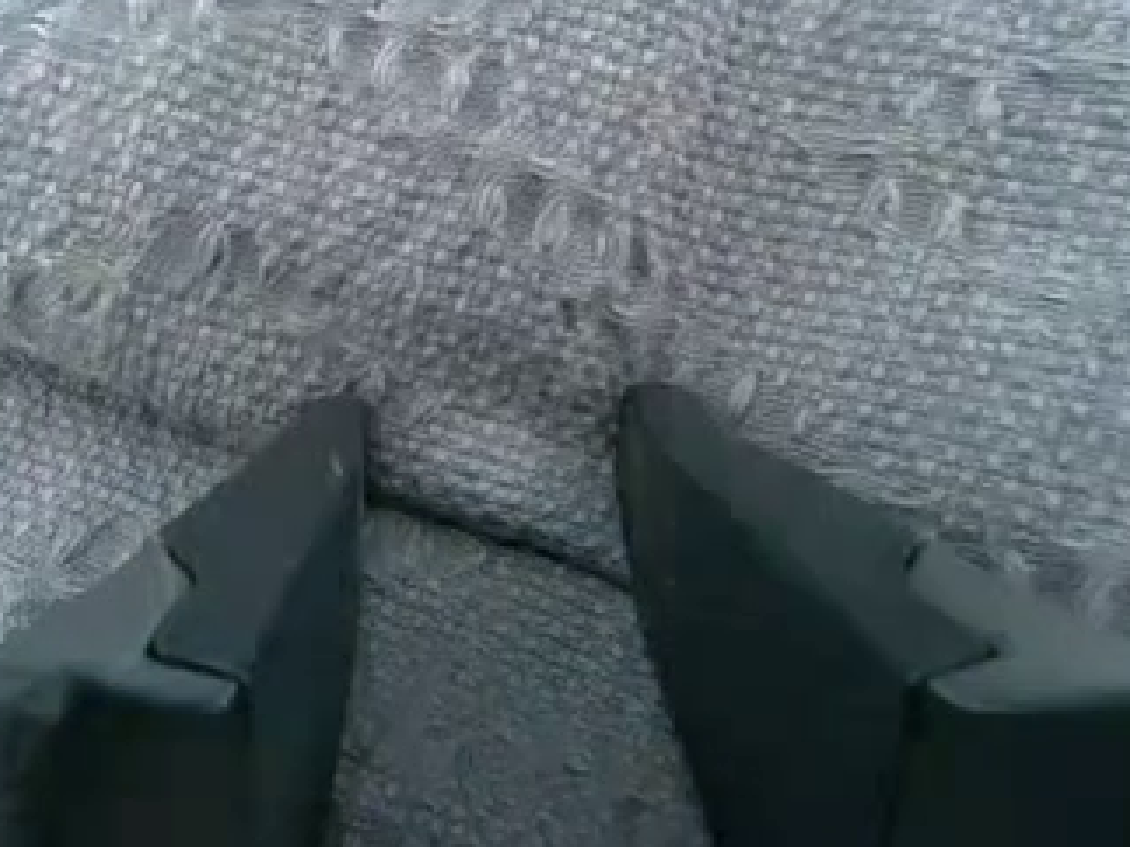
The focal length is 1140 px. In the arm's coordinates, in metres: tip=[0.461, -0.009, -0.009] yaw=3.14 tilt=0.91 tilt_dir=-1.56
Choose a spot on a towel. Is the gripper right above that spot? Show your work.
Towel: pixel (498, 411)
Going straight down, the gripper lands at: (509, 460)
Gap right in the picture ≈ -0.001 m
Gap up in the picture ≈ 0.001 m
Picture right, in the arm's axes = (cos(yaw), sin(yaw)) = (cos(3.14), sin(3.14)) = (-1.000, 0.002)
Picture up, in the arm's axes = (-sin(yaw), cos(yaw)) = (-0.002, -1.000)
Move = gap right × picture right + gap up × picture up = -0.001 × (-1.000, 0.002) + 0.001 × (-0.002, -1.000) = (0.001, -0.001) m
Target = tip + move = (0.461, -0.009) + (0.001, -0.001) = (0.462, -0.010) m
Length of the move = √(0.001² + (-0.001)²) = 0.001 m
Lined up (within 0.02 m)? 0.001 < 0.02, so yes
